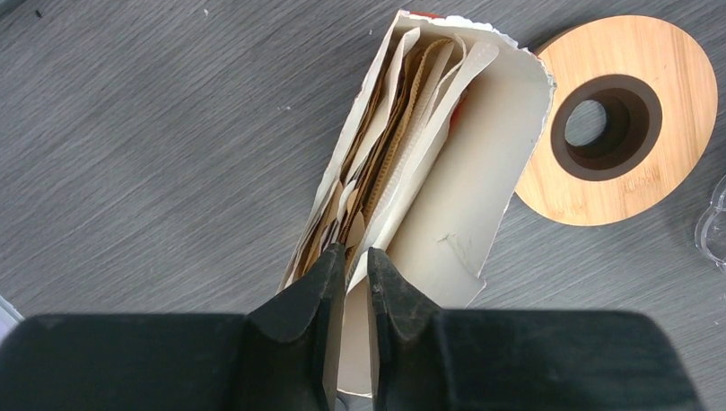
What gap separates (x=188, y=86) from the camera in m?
0.24

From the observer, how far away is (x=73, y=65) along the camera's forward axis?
242 millimetres

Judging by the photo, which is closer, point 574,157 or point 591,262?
point 574,157

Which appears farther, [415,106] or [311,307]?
[415,106]

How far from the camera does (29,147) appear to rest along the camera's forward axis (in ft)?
0.86

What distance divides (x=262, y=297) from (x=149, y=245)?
0.09 m

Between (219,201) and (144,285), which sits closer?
(219,201)

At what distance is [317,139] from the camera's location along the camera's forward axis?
25.4 cm

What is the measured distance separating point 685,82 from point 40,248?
440 mm

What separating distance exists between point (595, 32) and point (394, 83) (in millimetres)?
157

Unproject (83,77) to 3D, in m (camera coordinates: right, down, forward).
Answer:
(-0.179, -0.082, 0.244)

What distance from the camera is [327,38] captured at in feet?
0.76

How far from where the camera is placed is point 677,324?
0.29m

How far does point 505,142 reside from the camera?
0.12 meters

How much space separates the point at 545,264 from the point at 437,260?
0.589 feet

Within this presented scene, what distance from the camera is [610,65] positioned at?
0.21m

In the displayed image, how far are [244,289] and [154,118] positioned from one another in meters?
0.14

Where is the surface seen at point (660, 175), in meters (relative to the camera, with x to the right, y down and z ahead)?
(0.177, -0.018, 0.230)

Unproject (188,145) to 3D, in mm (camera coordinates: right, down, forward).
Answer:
(-117, -40, 258)

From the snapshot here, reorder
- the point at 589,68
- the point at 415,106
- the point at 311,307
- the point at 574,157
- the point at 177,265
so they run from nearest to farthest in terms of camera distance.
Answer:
1. the point at 311,307
2. the point at 415,106
3. the point at 589,68
4. the point at 574,157
5. the point at 177,265

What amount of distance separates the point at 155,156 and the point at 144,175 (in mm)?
17

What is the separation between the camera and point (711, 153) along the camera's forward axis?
250 millimetres

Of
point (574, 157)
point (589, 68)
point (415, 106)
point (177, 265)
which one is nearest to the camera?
point (415, 106)
